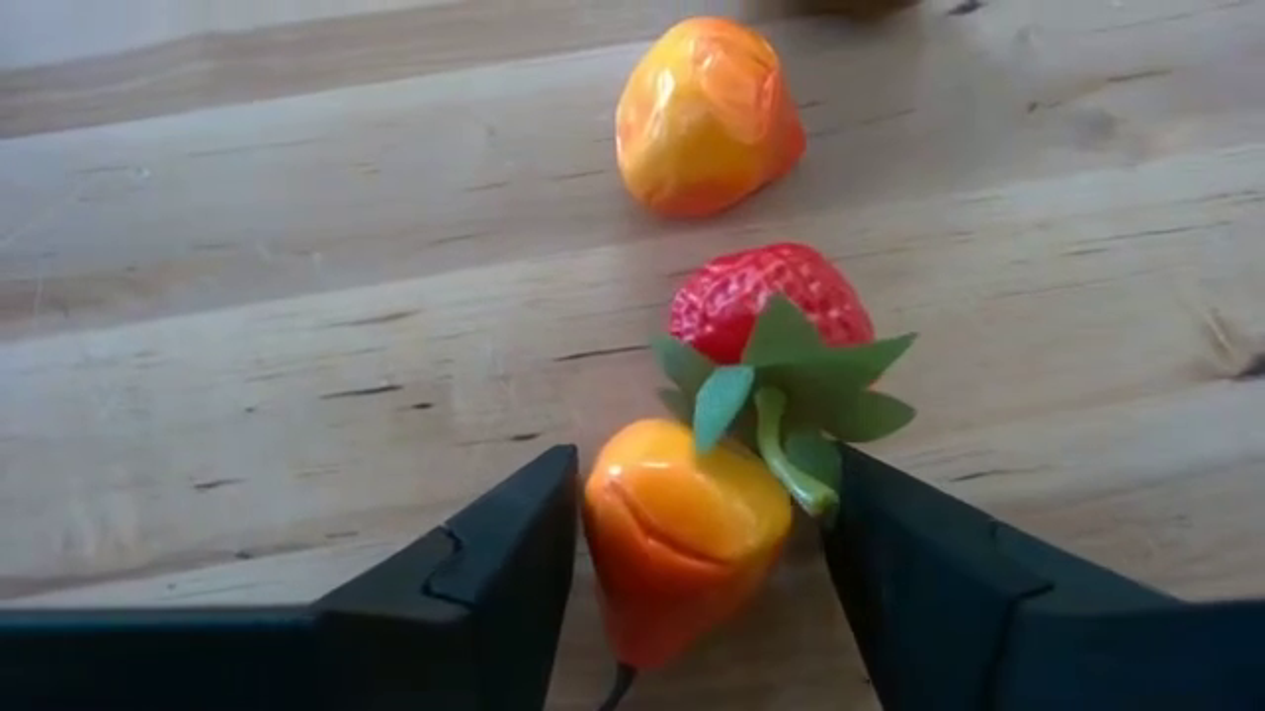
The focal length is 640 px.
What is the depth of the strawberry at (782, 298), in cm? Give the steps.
Physical size ≈ 2.8 cm
Opposite edges: (670, 316), (854, 288)
Apparent size = sqrt((854 - 670)^2 + (316 - 288)^2) = 186 px
Depth = focal length * physical size / apparent size = 640 * 2.8 / 186 = 9.6 cm
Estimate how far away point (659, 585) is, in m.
0.081
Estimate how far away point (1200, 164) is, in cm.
12.3
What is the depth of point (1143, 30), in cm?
12.9
